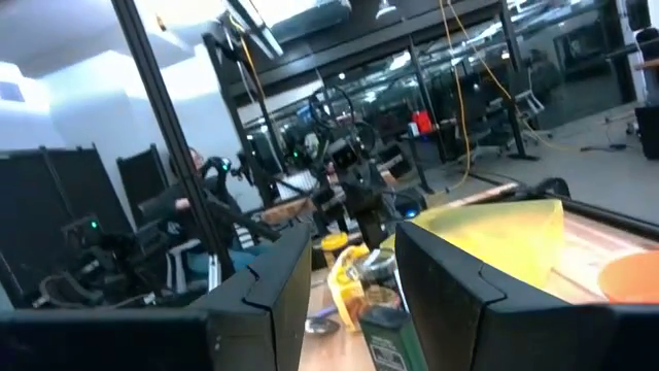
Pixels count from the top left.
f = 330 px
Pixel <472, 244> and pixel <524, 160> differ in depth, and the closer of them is pixel <472, 244>.
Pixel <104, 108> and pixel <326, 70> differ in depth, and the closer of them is pixel <104, 108>.
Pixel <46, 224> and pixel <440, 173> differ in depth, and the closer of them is pixel <46, 224>.
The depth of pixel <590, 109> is 15 ft.
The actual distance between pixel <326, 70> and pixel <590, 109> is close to 12 ft.
